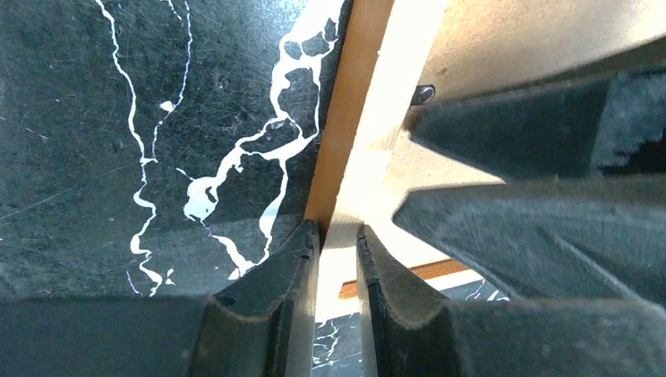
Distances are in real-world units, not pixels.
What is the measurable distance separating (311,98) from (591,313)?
102 mm

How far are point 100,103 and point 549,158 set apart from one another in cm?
13.1

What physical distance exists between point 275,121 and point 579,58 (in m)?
0.11

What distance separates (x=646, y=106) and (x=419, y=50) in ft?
0.21

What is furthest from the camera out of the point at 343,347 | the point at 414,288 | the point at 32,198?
the point at 343,347

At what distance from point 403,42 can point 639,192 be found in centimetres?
6.1

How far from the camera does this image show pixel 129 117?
4.17 inches

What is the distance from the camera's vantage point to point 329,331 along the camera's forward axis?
24.8 cm

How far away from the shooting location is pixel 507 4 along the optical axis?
0.11 meters

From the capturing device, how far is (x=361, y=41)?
104 mm

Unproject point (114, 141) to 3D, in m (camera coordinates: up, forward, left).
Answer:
(0.013, 0.109, 0.061)

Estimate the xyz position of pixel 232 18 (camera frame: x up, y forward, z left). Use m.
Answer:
(0.043, 0.097, 0.025)

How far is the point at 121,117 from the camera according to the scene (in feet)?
0.34

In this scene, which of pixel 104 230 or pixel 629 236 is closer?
pixel 629 236

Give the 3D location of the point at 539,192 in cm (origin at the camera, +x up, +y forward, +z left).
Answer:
(-0.1, 8.4, -4.6)

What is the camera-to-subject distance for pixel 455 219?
93 mm

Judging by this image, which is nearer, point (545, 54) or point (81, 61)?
point (81, 61)

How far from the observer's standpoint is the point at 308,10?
4.04 inches

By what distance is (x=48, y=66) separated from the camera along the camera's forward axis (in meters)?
0.09

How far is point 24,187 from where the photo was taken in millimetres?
109

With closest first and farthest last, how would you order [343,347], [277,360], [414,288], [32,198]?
[277,360] → [414,288] → [32,198] → [343,347]

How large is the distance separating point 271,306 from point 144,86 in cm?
6.9

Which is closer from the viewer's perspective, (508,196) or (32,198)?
(508,196)
